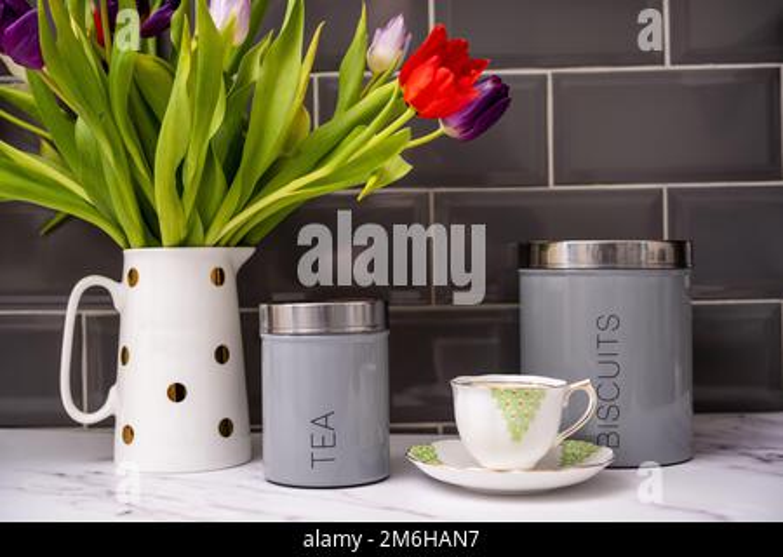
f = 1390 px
- Grasp planning: width of the white teacup near (514, 416)?
- around 69 mm
- Length of the stainless steel canister lid near (608, 255) (longest side)?
- around 129 mm
- I'd like the distance from the camera to the grey subway tile near (545, 223).
- around 1282 mm
- I need the length of the grey subway tile near (545, 223).
- around 208 mm
- What would you say the width of the white ceramic jug near (173, 361) is?
- around 173 mm
